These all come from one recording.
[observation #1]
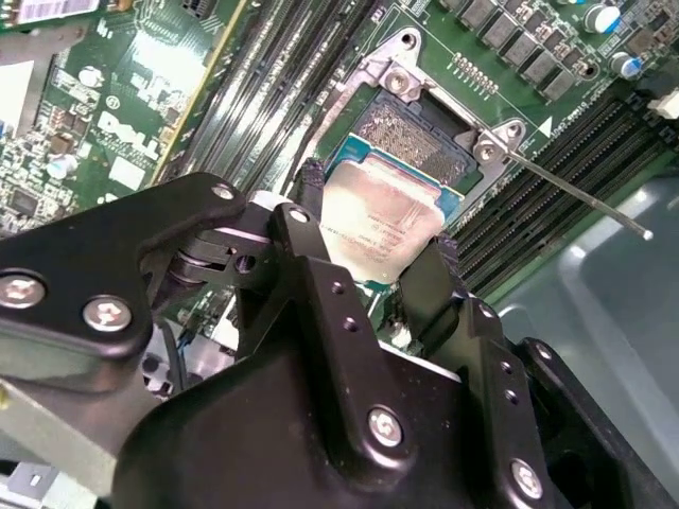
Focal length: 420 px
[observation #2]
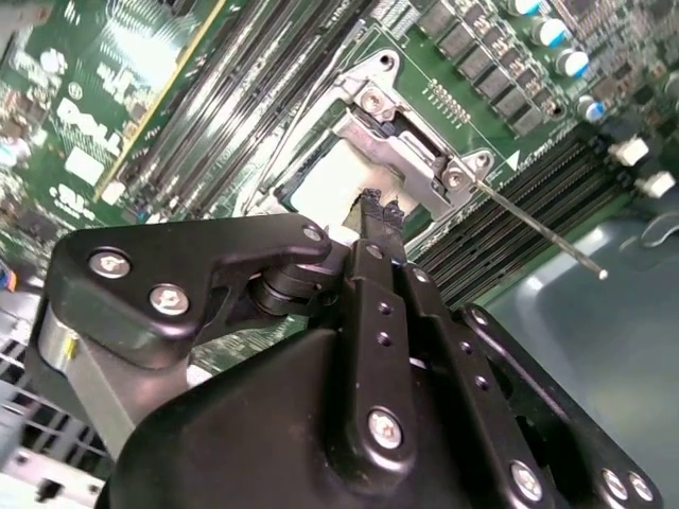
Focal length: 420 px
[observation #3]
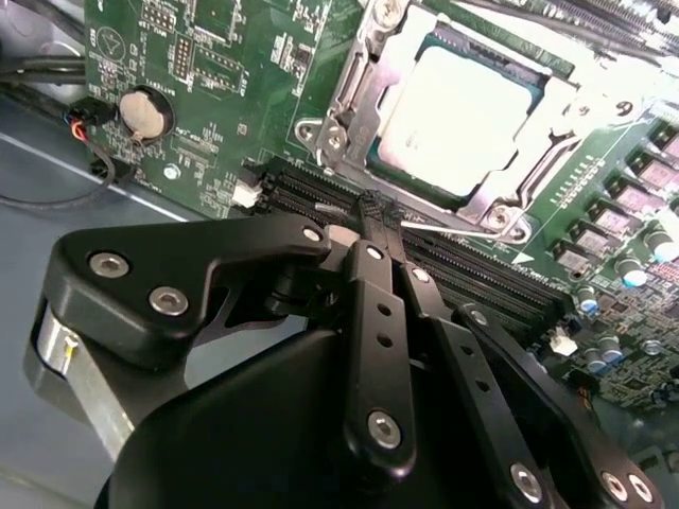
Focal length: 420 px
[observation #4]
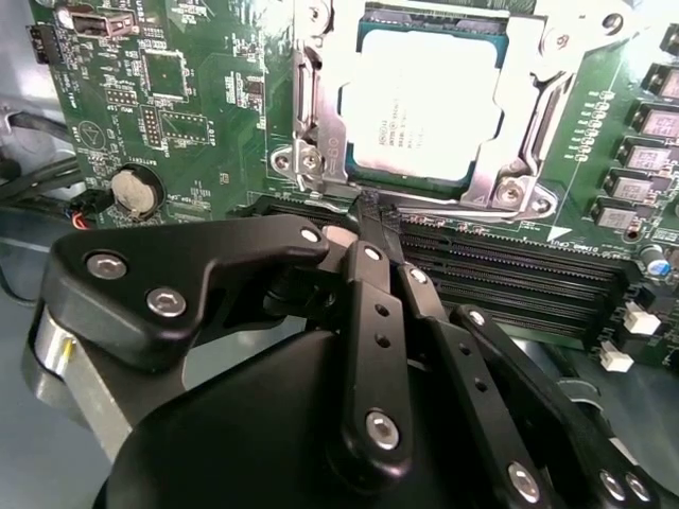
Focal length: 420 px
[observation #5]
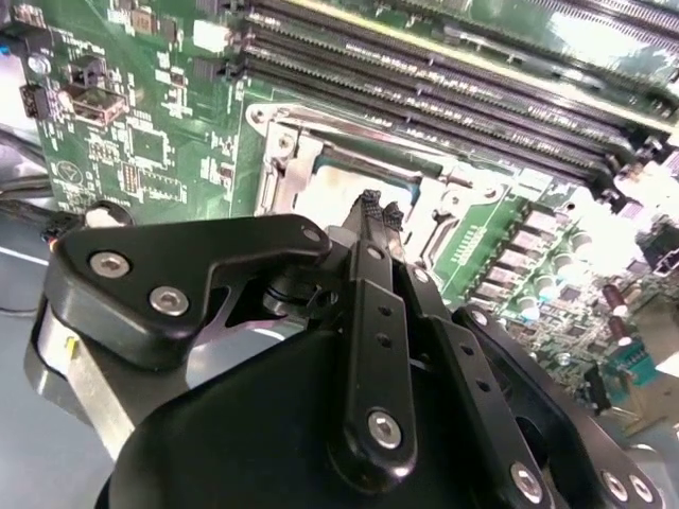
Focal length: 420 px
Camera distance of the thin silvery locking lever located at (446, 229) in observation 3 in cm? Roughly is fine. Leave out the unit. 17
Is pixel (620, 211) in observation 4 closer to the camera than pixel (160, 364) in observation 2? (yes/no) No
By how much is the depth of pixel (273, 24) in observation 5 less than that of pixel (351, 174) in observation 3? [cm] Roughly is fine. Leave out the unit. 3
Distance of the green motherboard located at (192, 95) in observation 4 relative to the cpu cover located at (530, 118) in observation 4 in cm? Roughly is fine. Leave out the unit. 12
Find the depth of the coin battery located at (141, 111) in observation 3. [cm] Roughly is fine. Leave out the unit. 17
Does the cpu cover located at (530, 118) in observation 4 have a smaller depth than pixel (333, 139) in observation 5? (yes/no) Yes
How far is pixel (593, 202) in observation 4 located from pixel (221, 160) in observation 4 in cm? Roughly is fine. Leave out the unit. 14
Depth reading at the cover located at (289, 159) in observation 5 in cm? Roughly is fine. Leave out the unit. 17
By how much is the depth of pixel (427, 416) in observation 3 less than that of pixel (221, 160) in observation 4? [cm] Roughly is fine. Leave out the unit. 9
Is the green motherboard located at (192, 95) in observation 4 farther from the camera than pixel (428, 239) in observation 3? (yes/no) No
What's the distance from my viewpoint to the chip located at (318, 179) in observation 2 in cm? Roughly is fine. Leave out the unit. 17
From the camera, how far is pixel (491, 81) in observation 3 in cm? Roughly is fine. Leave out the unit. 13
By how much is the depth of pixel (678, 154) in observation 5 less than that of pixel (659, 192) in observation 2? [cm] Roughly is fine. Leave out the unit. 3
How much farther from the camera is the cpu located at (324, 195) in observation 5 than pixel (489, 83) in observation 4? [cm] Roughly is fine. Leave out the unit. 5
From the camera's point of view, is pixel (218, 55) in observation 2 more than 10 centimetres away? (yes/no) Yes
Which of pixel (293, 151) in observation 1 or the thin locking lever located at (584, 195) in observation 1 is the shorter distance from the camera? thin locking lever located at (584, 195) in observation 1
